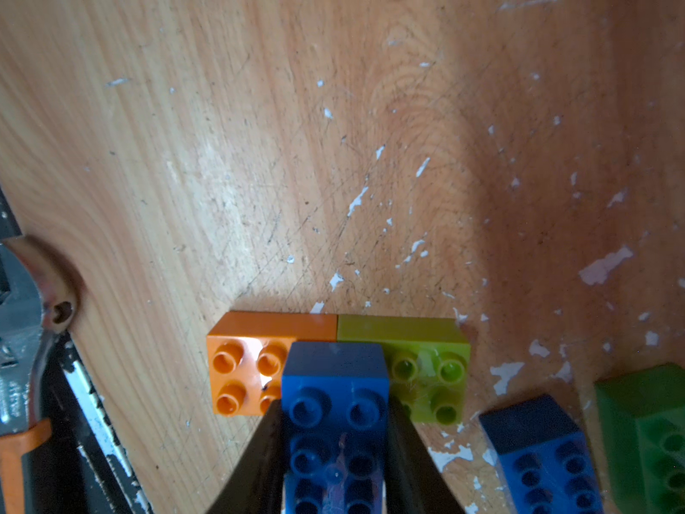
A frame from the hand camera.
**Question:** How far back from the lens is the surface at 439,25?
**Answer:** About 9.9 cm

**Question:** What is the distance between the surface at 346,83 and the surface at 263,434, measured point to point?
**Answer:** About 10.8 cm

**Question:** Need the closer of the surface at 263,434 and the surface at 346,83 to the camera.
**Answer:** The surface at 263,434

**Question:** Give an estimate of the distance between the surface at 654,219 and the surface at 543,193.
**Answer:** About 4.3 cm

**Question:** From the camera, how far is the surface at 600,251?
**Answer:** About 11.4 cm

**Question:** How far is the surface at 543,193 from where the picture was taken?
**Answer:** About 11.0 cm

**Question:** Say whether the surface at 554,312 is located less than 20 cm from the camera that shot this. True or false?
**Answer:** True

